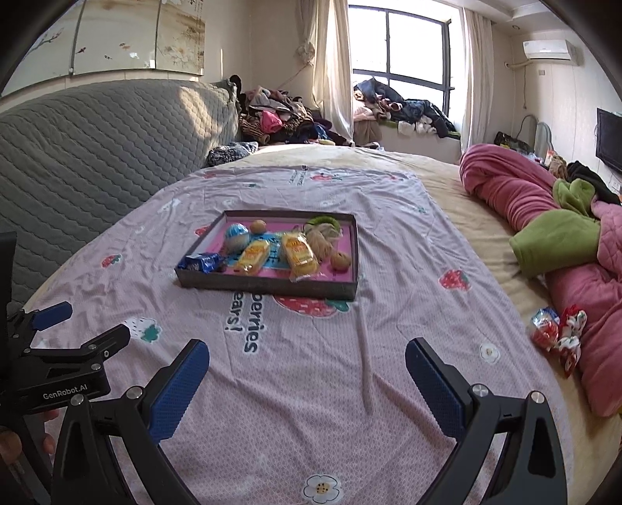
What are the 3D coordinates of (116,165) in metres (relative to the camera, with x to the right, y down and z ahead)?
(-0.705, -0.390, 0.593)

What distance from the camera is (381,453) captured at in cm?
16.6

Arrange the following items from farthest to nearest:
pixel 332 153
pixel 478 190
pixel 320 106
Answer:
pixel 320 106, pixel 332 153, pixel 478 190

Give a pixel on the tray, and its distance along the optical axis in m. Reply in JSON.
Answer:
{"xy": [268, 288], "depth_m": 0.353}

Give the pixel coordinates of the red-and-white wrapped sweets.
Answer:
(558, 334)

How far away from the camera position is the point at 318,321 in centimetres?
31.1

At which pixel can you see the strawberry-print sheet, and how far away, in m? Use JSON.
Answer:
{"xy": [311, 389], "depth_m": 0.225}

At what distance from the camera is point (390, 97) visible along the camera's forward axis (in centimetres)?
226.8

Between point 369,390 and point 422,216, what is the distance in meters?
0.490

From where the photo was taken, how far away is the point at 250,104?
5.337 ft

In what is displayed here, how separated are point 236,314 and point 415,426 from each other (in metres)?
0.267

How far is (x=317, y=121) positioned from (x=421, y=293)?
7.194ft

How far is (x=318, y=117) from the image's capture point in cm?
205.0

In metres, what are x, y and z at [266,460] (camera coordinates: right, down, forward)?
(-0.038, 0.167, 0.160)

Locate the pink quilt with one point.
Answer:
(591, 288)

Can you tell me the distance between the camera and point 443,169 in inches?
44.65

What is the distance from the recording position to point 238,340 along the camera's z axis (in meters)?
0.283

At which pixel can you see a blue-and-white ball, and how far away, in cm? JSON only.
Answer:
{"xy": [237, 235], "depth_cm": 40.6}

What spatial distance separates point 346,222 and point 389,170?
0.627m

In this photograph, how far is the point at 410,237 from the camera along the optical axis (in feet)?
1.570

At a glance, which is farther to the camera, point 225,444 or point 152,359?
point 152,359

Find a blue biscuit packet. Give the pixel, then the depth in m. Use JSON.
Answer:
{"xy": [200, 262], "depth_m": 0.358}

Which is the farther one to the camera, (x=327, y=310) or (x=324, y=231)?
(x=324, y=231)
